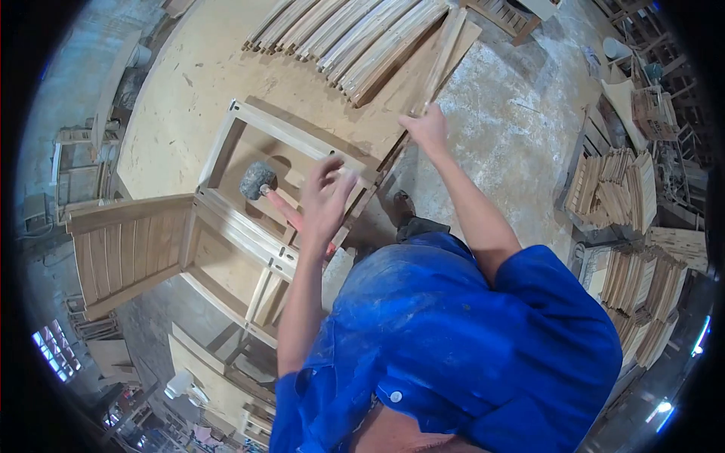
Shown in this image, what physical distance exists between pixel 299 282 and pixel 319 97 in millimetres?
442

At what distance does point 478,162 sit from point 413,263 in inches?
46.43

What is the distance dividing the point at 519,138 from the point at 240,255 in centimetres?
161.9

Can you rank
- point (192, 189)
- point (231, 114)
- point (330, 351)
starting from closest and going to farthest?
point (330, 351) → point (231, 114) → point (192, 189)

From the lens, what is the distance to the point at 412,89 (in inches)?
19.07

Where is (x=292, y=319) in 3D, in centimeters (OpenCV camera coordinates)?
(-13.2, 17.0, 35.9)

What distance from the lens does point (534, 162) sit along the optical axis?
1.227m

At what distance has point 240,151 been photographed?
1.823 feet

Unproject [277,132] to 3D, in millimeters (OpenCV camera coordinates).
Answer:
(-218, -211, 494)

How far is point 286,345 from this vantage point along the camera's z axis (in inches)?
13.96

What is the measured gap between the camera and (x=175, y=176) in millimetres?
576

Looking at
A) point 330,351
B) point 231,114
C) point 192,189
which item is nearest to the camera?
point 330,351

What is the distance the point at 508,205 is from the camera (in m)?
1.309

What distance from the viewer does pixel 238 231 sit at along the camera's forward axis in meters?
0.550

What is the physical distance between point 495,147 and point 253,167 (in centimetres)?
134.6

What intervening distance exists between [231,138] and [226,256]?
35.1 centimetres

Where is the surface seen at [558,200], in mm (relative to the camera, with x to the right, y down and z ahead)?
(1342, -139, 1232)

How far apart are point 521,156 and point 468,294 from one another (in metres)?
1.414

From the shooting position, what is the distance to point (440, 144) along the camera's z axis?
414 millimetres

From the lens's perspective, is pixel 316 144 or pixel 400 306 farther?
pixel 316 144

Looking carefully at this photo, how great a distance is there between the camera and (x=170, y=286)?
1557 mm

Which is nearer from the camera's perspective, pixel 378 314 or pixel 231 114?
pixel 378 314
